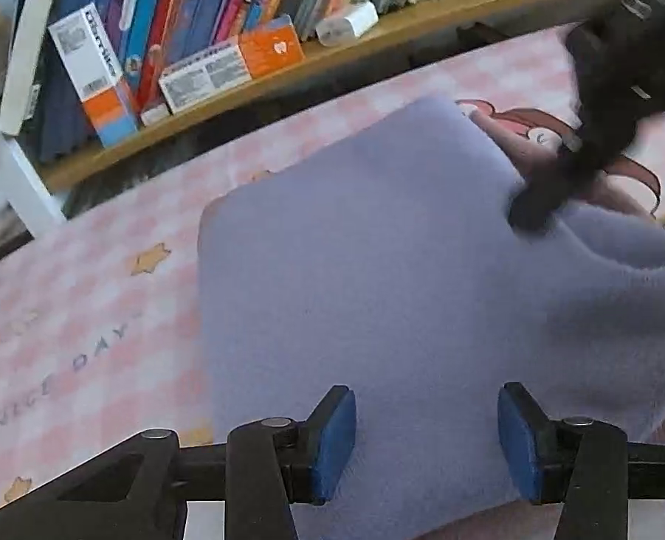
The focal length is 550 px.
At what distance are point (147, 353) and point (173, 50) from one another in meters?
0.37

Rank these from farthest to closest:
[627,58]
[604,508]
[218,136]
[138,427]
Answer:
[218,136], [138,427], [627,58], [604,508]

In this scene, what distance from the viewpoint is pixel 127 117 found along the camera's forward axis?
53.1 centimetres

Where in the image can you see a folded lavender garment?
[412,273]

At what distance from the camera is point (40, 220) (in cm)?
54.5

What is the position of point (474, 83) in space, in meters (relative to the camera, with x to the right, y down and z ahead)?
(0.119, -0.161, 0.445)

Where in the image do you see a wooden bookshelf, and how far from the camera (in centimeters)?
(404,29), 51.2 centimeters

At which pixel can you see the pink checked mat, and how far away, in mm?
(56, 347), 373 mm

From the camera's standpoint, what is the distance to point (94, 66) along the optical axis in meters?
0.49

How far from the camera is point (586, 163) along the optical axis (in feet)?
0.49

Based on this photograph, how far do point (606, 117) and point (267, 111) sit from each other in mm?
593

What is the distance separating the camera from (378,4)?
0.55 meters

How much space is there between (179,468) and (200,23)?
0.55 metres

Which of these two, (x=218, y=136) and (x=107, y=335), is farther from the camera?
(x=218, y=136)

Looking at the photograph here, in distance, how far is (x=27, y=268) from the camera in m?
0.50

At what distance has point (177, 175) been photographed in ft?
1.69

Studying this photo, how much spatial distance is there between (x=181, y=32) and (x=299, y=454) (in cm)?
54.7

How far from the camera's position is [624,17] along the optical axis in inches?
4.64

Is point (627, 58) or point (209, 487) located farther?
point (627, 58)

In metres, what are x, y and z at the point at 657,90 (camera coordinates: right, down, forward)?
(0.087, -0.050, 0.125)
